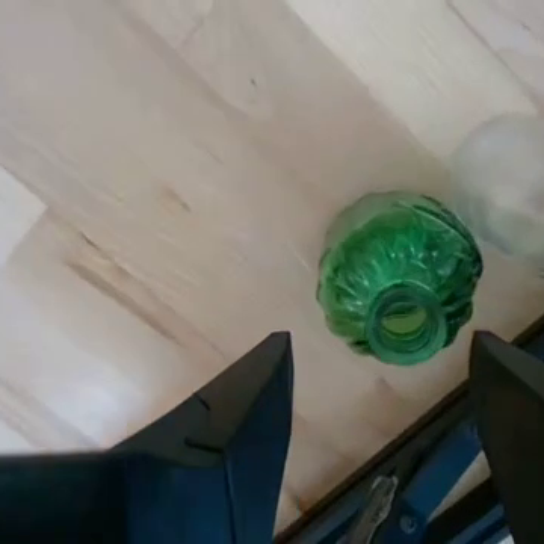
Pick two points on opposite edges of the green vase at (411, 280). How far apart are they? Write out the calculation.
Real size: about 5.5 cm
Endpoints: (321, 259), (473, 295)
Size in the image = sqrt((473 - 321)^2 + (295 - 259)^2) = 156 px
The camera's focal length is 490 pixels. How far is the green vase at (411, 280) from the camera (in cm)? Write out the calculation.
Depth = focal length * real size / size in the image = 490 * 5.5 / 156 = 17.3 cm
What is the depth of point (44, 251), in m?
0.237
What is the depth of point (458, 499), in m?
0.254
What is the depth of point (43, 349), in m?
0.254
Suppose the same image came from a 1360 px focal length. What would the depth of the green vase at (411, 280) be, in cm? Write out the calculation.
Depth = focal length * real size / size in the image = 1360 * 5.5 / 156 = 47.9 cm
